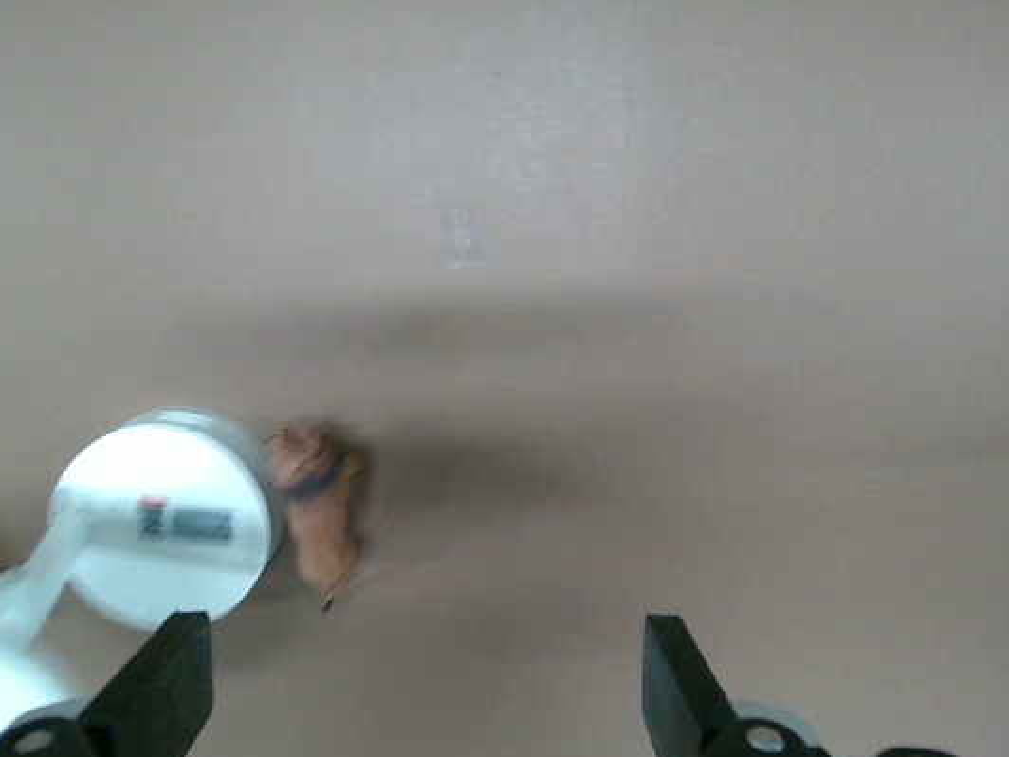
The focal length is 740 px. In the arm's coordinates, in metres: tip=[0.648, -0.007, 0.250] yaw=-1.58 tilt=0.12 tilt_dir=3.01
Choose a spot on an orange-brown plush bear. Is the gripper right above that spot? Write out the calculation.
Orange-brown plush bear: pixel (311, 469)
Spot straight below the gripper: (464, 370)
Error right in the image ≈ -0.073 m
Error up in the image ≈ -0.034 m
Image right, in the arm's axes = (cos(yaw), sin(yaw)) = (cos(-1.58), sin(-1.58)) = (-0.009, -1.000)
Image up, in the arm's axes = (-sin(yaw), cos(yaw)) = (1.000, -0.009)
Move = error right × image right + error up × image up = -0.073 × (-0.009, -1.000) + (-0.034) × (1.000, -0.009) = (-0.033, 0.073) m
Goal = tip + move = (0.648, -0.007) + (-0.033, 0.073) = (0.615, 0.066) m
Distance to move = √((-0.033)² + 0.073²) = 0.080 m
Lined up (within 0.02 m)? 0.080 ≥ 0.02, so no
